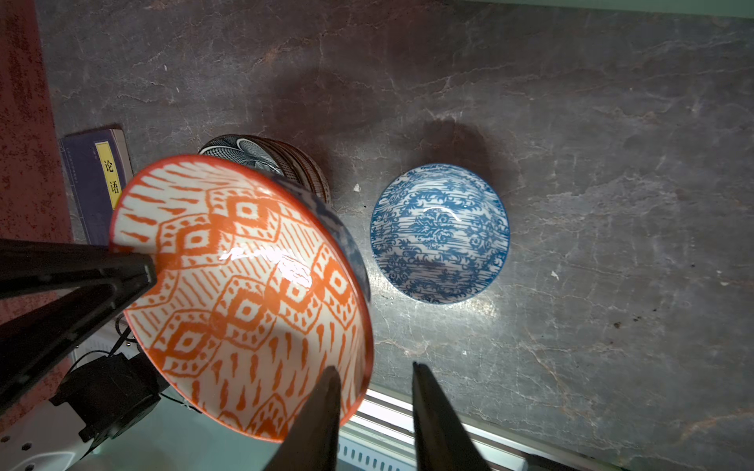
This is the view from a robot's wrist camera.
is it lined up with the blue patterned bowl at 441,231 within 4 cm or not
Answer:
nope
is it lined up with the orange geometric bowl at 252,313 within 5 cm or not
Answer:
nope
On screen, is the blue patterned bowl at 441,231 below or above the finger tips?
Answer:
above
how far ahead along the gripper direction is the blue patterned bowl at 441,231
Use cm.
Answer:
18.6
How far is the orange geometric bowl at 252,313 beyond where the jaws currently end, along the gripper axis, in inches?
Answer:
2.0
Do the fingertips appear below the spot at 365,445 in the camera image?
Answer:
nope
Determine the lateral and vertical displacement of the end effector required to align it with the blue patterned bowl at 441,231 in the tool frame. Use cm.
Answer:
right: 7.0; down: 3.6
